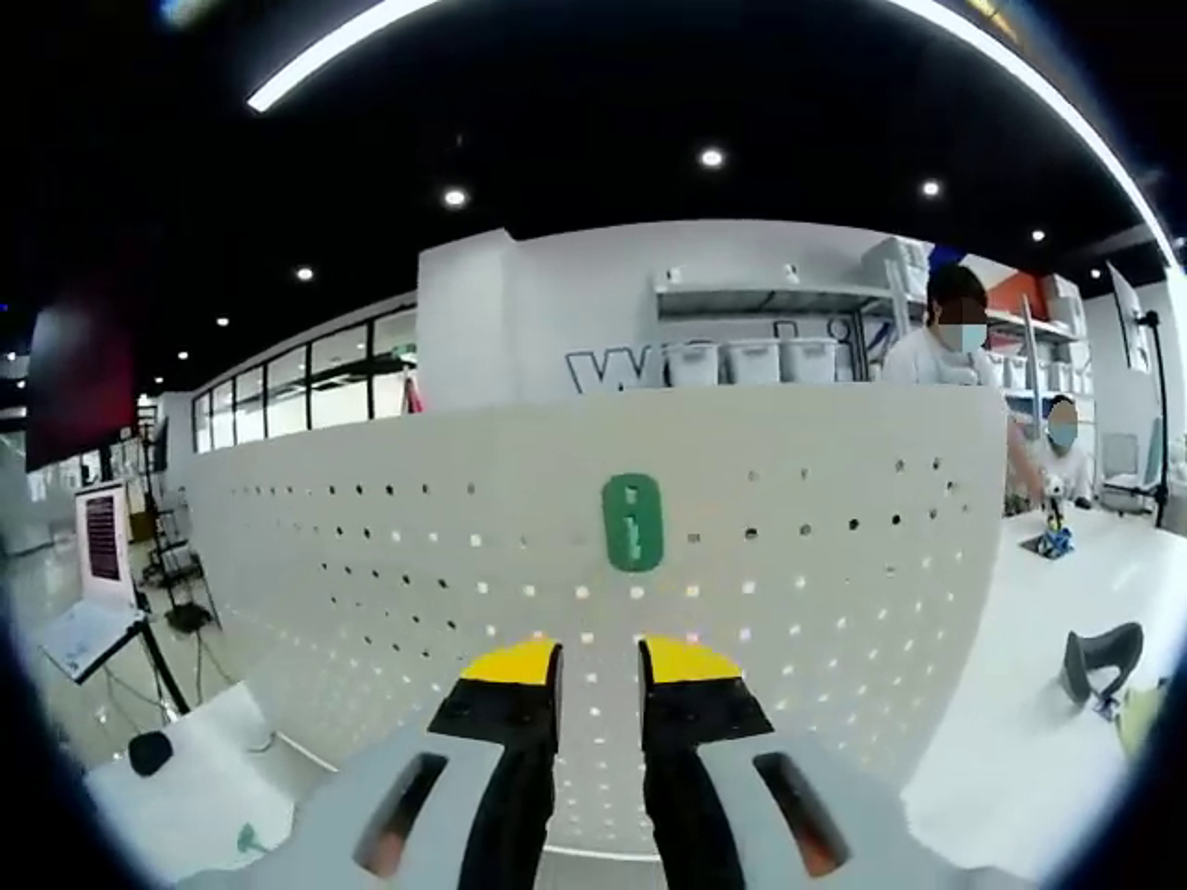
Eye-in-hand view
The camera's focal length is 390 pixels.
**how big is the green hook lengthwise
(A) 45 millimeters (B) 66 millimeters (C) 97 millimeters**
A

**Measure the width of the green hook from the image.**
25 millimeters

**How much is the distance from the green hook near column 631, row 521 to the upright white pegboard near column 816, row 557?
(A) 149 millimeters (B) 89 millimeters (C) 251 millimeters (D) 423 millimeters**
B

